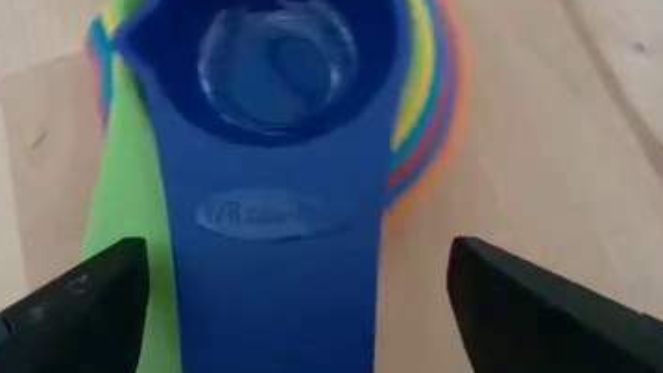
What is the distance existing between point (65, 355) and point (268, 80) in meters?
0.077

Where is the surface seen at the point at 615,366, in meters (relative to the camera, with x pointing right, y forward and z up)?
(0.031, 0.072, -0.020)

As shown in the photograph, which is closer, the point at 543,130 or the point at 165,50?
the point at 165,50

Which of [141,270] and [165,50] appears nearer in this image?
[141,270]

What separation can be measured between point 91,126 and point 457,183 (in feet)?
0.389

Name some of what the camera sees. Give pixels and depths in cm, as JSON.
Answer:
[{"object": "dark blue handle", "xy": [270, 314], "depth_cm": 11.1}]

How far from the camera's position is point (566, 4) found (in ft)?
0.678

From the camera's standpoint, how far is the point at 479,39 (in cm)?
20.2

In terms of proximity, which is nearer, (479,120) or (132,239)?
(132,239)

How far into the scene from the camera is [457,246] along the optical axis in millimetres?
111

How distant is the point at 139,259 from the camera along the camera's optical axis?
9.6 centimetres

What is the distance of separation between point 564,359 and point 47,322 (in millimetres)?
64

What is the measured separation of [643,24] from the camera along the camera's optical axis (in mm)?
205

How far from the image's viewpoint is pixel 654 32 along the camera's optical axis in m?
0.204

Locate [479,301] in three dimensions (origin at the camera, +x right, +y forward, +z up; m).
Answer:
(0.023, 0.101, -0.019)

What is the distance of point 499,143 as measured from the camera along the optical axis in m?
0.192

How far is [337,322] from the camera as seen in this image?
113 millimetres

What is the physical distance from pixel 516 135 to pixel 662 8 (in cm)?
6.7
